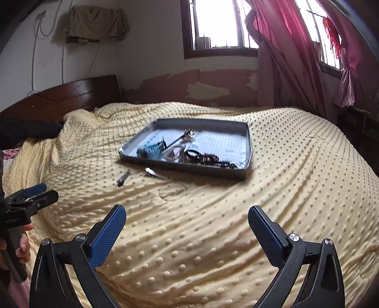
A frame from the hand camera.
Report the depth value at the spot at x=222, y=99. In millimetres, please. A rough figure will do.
About 1118mm from the camera.
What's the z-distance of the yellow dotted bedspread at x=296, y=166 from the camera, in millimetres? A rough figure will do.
Close to 269mm.
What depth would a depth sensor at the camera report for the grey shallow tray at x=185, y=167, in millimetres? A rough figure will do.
About 319mm.
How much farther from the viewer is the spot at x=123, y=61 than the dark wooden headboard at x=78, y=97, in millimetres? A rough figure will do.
I'd say 271mm.
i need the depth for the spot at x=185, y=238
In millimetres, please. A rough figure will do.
Looks like 184mm.
